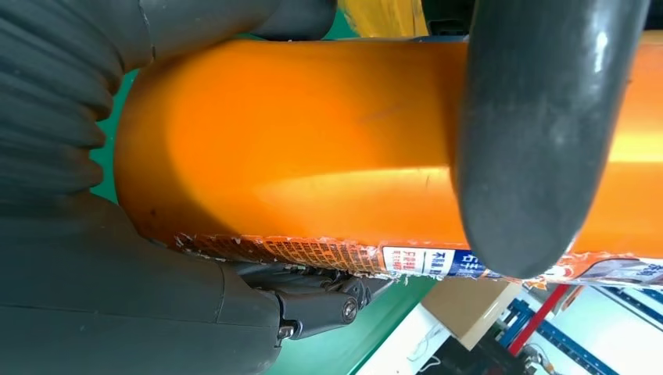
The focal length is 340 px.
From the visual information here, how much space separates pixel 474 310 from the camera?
26.73 inches
